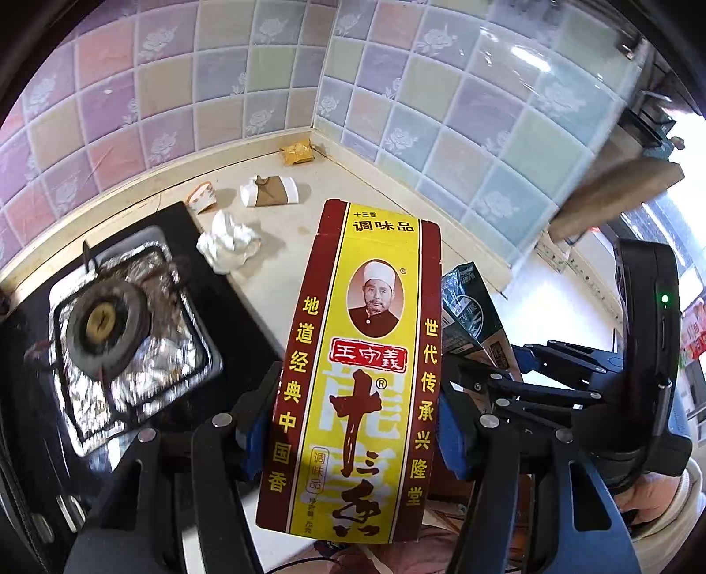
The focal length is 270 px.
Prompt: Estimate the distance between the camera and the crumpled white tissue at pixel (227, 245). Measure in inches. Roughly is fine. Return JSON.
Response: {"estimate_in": 11}

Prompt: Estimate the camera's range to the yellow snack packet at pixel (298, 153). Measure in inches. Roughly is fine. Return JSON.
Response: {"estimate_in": 18}

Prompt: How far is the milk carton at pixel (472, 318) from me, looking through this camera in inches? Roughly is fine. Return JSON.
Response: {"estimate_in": 6}

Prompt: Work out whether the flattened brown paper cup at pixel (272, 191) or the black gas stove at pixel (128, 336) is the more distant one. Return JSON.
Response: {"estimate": "flattened brown paper cup"}

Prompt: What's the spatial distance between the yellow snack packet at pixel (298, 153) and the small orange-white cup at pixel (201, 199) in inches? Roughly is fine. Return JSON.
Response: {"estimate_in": 8}

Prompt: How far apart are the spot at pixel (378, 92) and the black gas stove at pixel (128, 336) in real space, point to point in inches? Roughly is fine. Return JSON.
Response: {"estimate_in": 19}

